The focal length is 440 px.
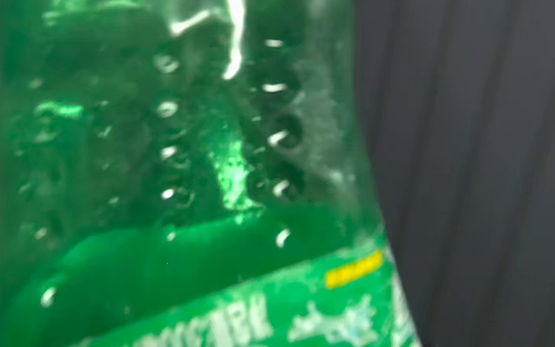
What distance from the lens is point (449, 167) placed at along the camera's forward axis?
23.16 inches

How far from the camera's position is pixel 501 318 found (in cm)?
62.2

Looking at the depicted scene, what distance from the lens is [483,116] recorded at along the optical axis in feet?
1.807

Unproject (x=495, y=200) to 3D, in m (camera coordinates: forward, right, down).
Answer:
(0.577, 0.244, 0.023)

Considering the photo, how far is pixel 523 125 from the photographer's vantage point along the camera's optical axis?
534 millimetres

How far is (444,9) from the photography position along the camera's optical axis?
0.527 meters

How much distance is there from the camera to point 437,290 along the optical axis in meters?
0.650

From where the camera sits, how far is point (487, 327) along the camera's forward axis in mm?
633

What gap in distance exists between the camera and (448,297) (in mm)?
646

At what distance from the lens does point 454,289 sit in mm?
639
